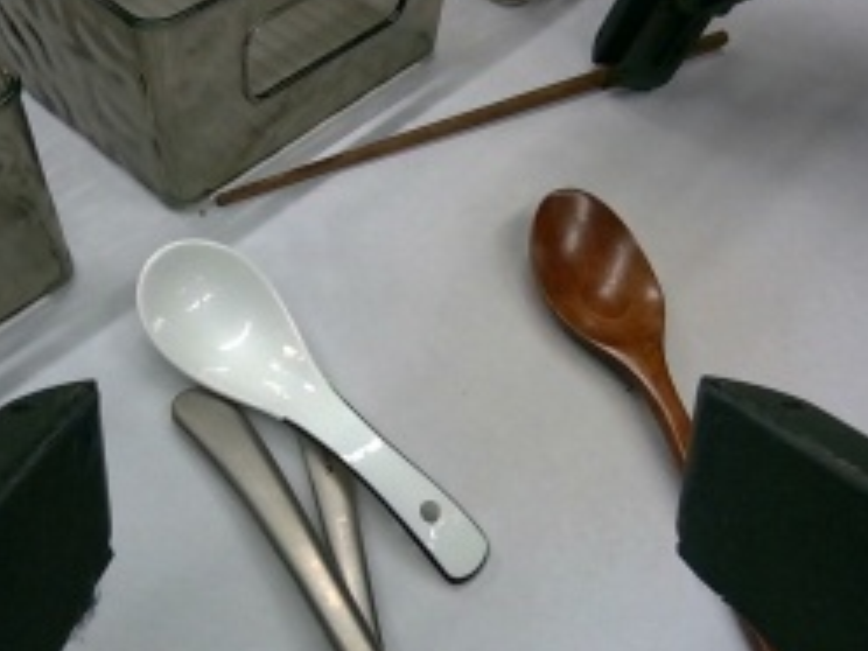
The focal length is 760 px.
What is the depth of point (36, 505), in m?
0.079
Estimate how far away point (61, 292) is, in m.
0.258
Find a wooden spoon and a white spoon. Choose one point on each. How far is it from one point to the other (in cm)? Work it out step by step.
Wooden spoon: at (589, 267), depth ≈ 25.2 cm
White spoon: at (215, 316), depth ≈ 24.0 cm
Difference in the image plane ≈ 12.3 cm
Depth difference = 25.2 - 24.0 = 1.2 cm
Distance = sqrt(difference in the image plane^2 + depth difference^2) = sqrt(12.3^2 + 1.2^2) = 12.4 cm
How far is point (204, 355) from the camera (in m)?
0.234
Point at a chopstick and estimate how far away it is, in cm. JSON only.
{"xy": [596, 78], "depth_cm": 33.0}
